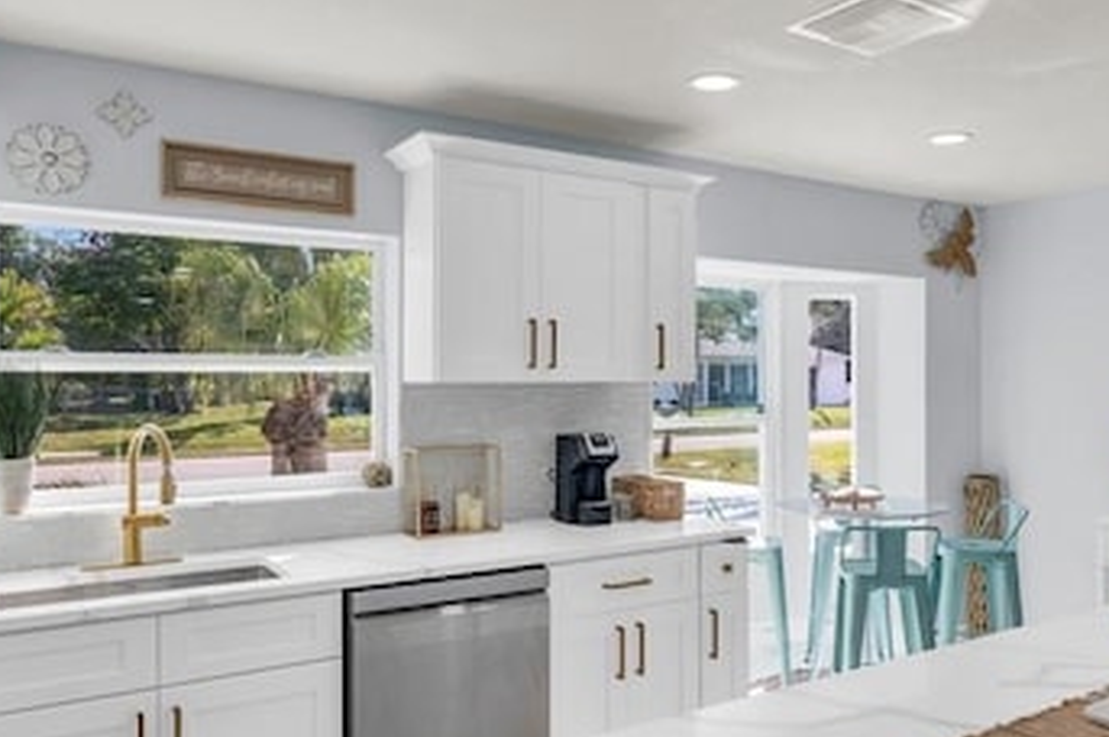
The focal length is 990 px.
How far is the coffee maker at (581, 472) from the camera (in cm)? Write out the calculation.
Endpoints: (586, 432), (586, 525)
Physical size ≈ 35.3 cm
Apparent size = 525 - 432 = 93 px
Distance = focal length · physical size / apparent size = 990 · 35.3 / 93 = 375.8 cm
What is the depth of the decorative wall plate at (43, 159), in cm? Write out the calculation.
Endpoints: (5, 159), (93, 159)
Physical size ≈ 26.0 cm
Apparent size = 93 - 5 = 88 px
Distance = focal length · physical size / apparent size = 990 · 26.0 / 88 = 292.5 cm
